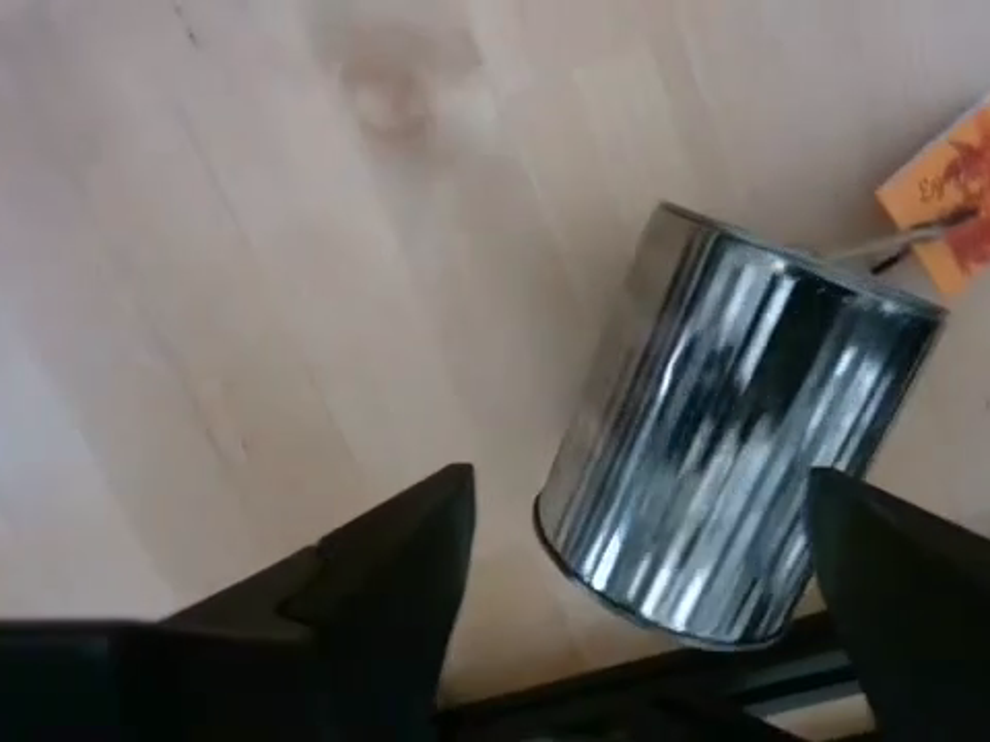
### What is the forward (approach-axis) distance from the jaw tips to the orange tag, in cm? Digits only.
9.9

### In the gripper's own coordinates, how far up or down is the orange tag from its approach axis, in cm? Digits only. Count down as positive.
-4.6

